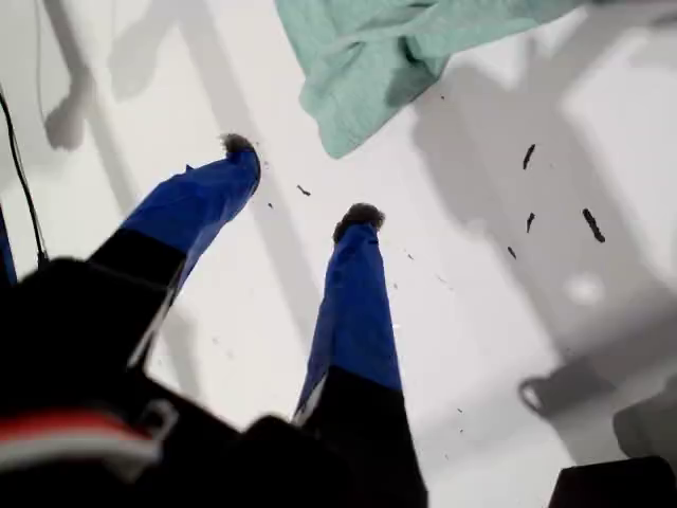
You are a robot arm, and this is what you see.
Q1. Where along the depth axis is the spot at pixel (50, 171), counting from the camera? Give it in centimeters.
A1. I'd estimate 47.0cm.

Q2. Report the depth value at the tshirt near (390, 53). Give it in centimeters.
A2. Depth: 24.6cm.

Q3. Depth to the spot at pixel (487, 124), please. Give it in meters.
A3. Close to 0.239m.

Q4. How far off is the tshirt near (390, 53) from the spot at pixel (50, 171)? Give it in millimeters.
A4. Looks like 360mm.

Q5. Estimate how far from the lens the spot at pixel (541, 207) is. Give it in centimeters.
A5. 23.6cm, roughly.

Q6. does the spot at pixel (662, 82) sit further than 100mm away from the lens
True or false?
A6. true

